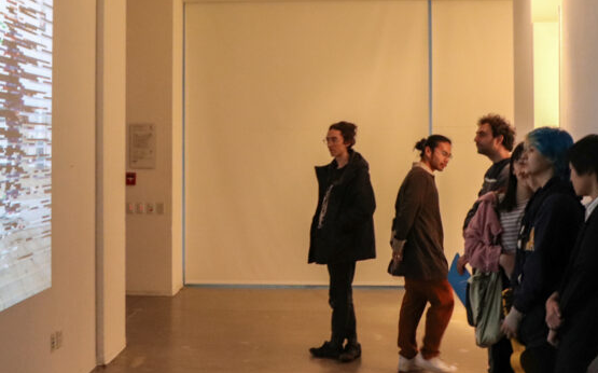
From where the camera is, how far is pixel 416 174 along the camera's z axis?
19.8 ft

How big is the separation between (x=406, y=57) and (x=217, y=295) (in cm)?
338

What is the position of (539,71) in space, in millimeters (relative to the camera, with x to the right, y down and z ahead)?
(1804, -866, 6788)

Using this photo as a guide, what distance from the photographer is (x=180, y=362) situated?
6242mm

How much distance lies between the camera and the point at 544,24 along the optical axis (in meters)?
6.79

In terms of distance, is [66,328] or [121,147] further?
[121,147]

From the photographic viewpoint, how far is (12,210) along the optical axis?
168 inches

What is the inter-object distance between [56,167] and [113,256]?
132cm

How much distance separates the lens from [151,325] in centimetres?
756

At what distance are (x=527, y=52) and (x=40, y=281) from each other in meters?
3.90

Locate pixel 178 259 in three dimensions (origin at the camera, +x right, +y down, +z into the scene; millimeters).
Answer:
(-1309, 788, 9530)

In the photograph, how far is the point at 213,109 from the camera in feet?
32.5

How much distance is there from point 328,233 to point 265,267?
3713mm

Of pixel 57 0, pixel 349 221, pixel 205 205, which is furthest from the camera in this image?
pixel 205 205

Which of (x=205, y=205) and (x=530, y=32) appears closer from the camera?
(x=530, y=32)

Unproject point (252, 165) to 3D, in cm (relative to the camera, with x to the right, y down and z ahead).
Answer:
(-52, -24, 993)

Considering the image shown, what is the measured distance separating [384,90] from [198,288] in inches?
119

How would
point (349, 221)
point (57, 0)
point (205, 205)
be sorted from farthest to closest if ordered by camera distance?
point (205, 205)
point (349, 221)
point (57, 0)

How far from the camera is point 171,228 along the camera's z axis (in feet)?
29.8

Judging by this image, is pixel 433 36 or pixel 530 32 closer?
pixel 530 32

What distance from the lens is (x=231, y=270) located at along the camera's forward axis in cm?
990

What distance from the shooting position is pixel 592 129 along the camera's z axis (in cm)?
489

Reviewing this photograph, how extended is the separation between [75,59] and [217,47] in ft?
14.9
